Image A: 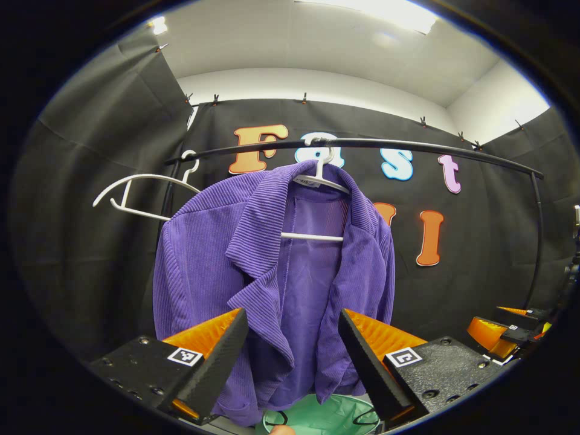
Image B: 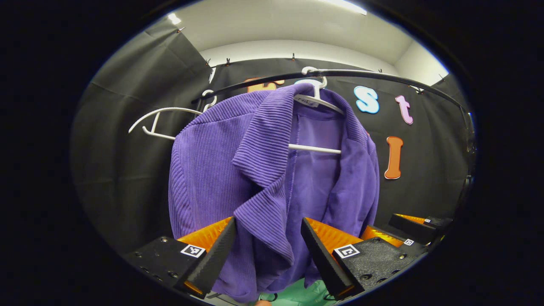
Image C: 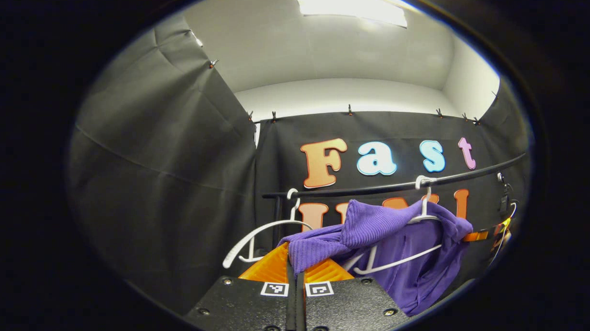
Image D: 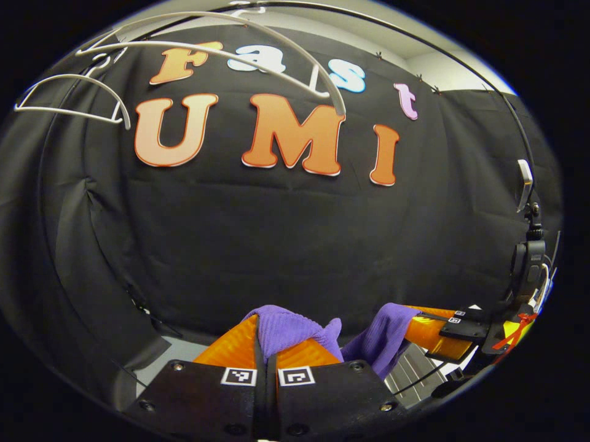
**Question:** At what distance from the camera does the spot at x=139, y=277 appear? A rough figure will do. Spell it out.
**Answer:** Sixty-five centimetres

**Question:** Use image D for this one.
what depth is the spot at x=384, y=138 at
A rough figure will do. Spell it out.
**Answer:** Sixty-eight centimetres

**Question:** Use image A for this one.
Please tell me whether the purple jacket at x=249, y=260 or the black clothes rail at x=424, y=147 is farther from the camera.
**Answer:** The black clothes rail

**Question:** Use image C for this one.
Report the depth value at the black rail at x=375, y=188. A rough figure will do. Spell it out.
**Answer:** Twenty-eight centimetres

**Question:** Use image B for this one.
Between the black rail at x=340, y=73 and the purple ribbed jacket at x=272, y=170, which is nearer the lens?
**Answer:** The purple ribbed jacket

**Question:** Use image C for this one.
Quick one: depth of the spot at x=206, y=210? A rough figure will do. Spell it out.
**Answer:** Fifty centimetres

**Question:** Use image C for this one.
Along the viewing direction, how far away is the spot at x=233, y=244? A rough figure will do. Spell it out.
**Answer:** Fifty-nine centimetres

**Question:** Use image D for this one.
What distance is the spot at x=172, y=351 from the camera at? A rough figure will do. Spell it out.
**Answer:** Sixty-four centimetres

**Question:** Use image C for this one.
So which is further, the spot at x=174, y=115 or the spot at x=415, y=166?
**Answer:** The spot at x=415, y=166

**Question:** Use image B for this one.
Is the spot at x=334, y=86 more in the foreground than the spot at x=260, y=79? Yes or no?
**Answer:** No

